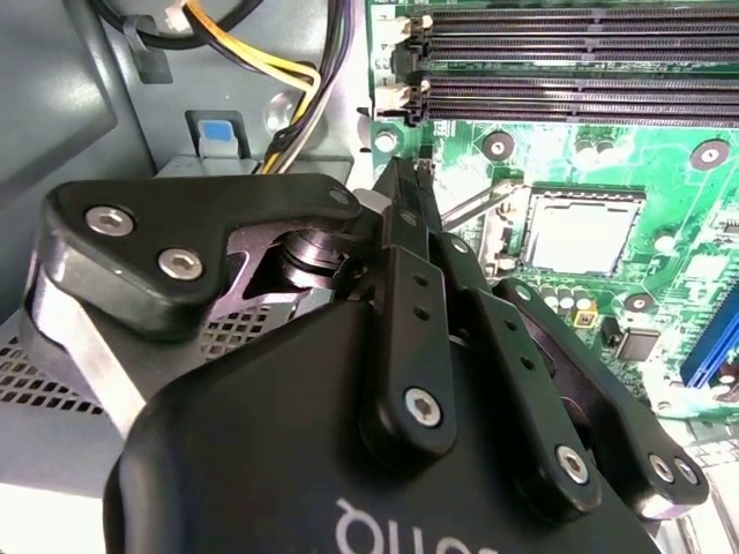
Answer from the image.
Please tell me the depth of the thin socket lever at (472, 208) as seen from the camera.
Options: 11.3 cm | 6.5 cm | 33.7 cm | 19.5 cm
19.5 cm
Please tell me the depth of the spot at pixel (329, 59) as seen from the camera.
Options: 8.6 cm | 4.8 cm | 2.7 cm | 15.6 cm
15.6 cm
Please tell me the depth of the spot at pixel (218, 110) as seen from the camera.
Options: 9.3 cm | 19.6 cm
19.6 cm
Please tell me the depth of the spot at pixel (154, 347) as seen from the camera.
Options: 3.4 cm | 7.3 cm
7.3 cm
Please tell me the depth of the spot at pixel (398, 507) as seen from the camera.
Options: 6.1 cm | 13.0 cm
6.1 cm
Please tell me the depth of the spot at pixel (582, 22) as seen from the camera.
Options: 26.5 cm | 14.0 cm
14.0 cm
